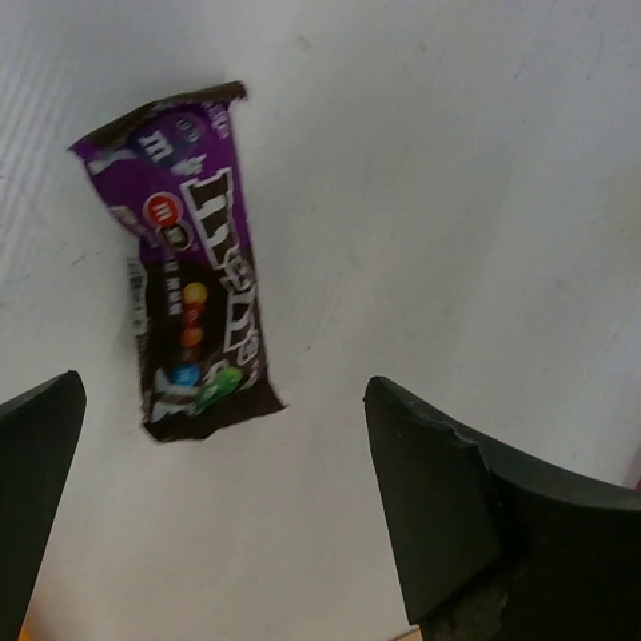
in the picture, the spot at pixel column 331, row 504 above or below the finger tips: below
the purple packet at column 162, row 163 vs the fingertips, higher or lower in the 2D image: higher
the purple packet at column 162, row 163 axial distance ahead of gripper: 0.059 m
